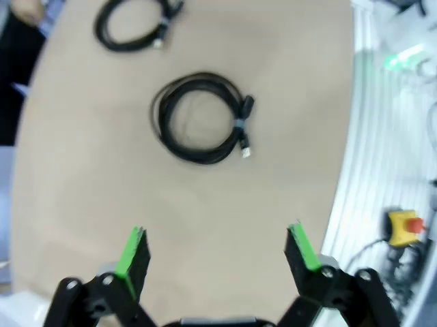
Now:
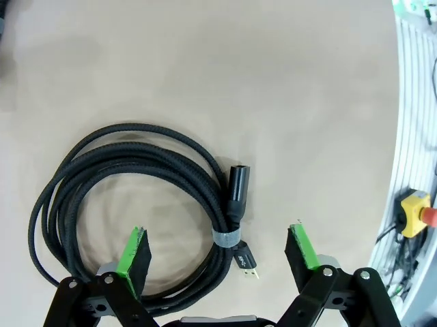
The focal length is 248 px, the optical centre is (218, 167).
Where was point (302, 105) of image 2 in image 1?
[283, 81]
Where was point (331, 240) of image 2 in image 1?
[297, 160]
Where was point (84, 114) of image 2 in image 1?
[194, 63]
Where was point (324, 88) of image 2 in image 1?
[296, 77]
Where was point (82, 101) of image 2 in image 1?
[195, 59]
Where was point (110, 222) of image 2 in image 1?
[188, 106]
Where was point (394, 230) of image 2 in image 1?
[384, 242]
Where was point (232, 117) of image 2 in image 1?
[250, 78]
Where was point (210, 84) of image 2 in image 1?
[244, 65]
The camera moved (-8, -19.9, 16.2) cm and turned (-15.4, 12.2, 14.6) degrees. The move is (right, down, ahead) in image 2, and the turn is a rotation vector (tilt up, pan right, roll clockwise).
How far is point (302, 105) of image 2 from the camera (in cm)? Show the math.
Match in image 1: (283, 81)
Lens distortion: too large to triangulate
Estimated depth ~ 16.5 cm
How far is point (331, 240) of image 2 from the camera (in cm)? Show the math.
Match in image 1: (297, 160)
Lens distortion: too large to triangulate
Estimated depth ~ 20.6 cm
